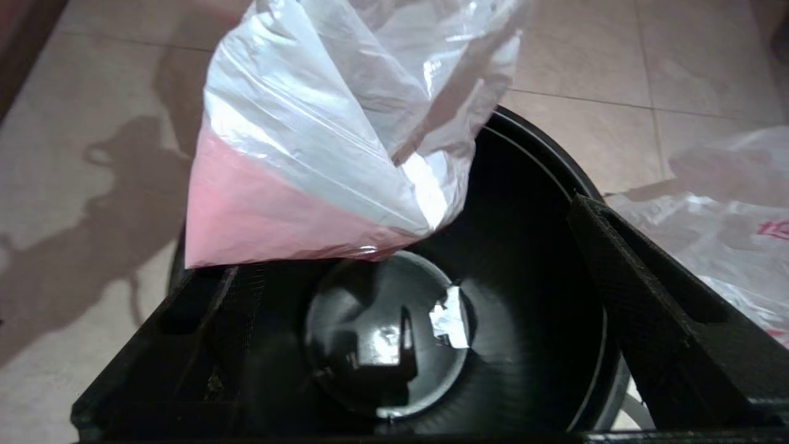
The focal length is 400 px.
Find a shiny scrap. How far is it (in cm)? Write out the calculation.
Position in the image: (450, 317)
Edges: (430, 321), (462, 316)
Size in the image = √((462 - 430)² + (321 - 316)²) = 32 px
True size ≈ 3.7 cm
Depth = focal length · true size / size in the image = 400 · 3.7 / 32 = 46.2 cm
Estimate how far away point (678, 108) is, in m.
0.577
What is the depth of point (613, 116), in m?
0.567
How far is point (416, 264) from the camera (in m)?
0.472
